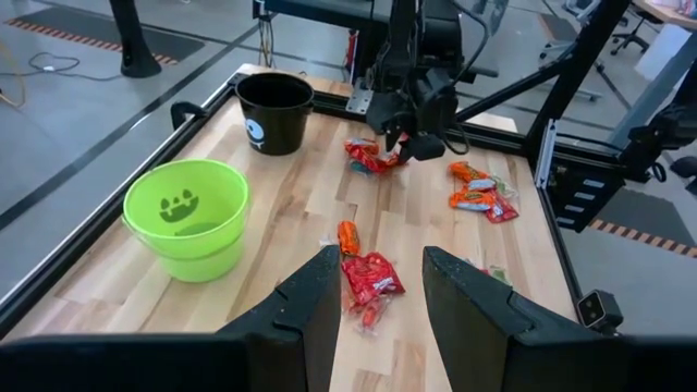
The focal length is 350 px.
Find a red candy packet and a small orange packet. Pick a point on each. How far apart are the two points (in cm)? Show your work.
Red candy packet: pixel (371, 276), depth ≈ 50.9 cm
Small orange packet: pixel (350, 244), depth ≈ 54.9 cm
Gap across the image ≈ 5.1 cm
Depth gap = 54.9 - 50.9 = 4.0 cm
Total distance = √(gap across the image² + depth gap²) = √(5.1² + 4.0²) = 6.5 cm
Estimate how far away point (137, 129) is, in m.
2.064
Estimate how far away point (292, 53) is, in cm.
312.1
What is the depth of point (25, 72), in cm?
231.5
